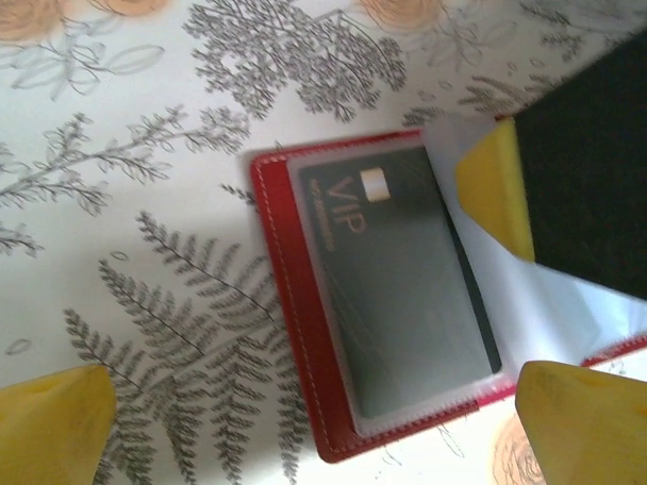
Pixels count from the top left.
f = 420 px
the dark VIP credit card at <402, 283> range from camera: 14 cm
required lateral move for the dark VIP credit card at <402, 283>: right
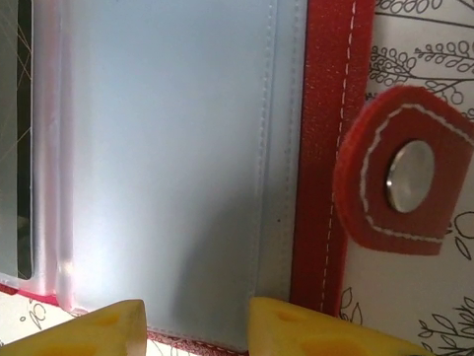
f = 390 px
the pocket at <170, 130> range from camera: 10 cm
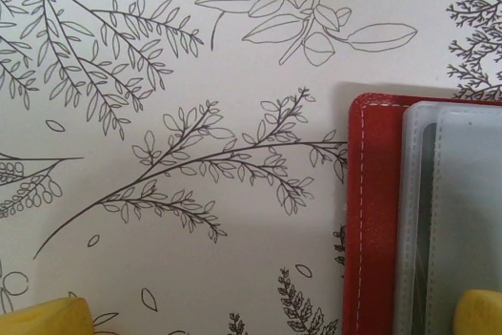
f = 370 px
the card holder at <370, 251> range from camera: 10 cm
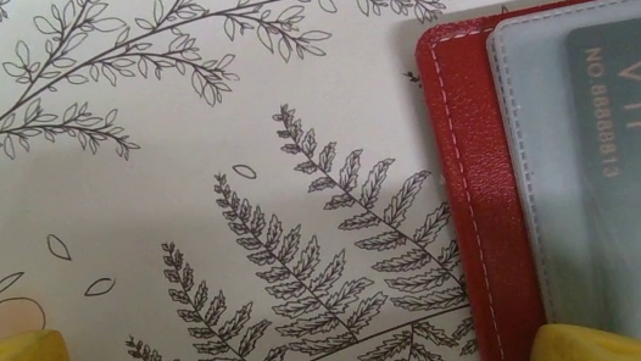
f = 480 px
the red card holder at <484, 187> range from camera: 9 cm
